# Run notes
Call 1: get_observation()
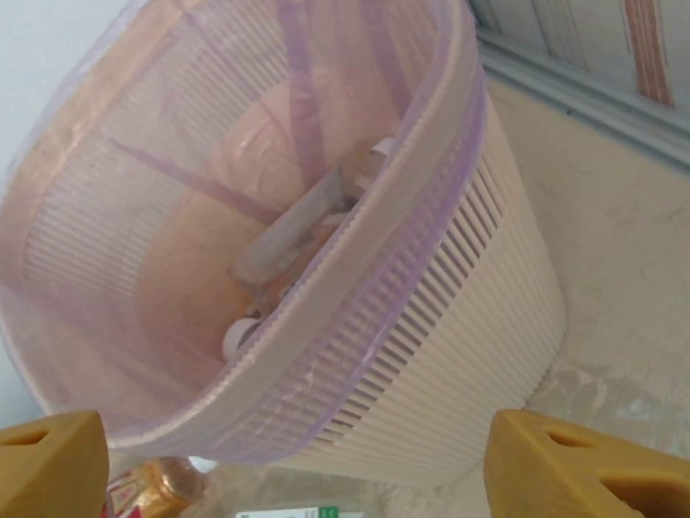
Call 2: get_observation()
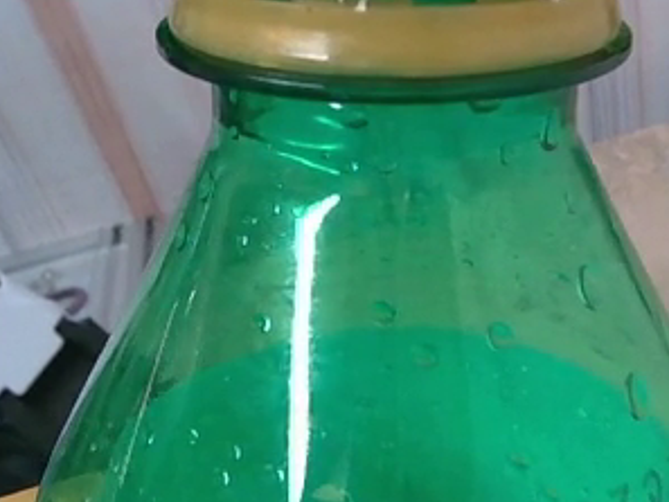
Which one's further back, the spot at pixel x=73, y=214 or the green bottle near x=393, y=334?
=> The spot at pixel x=73, y=214
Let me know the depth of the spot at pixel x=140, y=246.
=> 76.0 cm
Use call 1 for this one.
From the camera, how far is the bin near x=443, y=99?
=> 19.6 cm
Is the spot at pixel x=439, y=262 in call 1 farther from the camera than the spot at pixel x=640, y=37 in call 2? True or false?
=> False
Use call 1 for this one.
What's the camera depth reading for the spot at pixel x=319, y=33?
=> 34.6 cm
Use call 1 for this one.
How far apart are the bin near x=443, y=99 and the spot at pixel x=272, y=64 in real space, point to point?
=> 22.5 cm
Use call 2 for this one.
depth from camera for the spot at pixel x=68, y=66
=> 69.4 cm
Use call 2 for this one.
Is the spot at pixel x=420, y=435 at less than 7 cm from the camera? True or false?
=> True
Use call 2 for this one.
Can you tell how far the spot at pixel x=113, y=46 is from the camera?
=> 68.7 cm
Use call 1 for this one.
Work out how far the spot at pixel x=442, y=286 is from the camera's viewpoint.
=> 26.6 cm
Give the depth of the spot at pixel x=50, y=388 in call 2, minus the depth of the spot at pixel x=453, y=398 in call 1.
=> 9.5 cm
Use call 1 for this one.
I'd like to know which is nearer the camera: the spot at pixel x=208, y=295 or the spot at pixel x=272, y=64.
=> The spot at pixel x=272, y=64
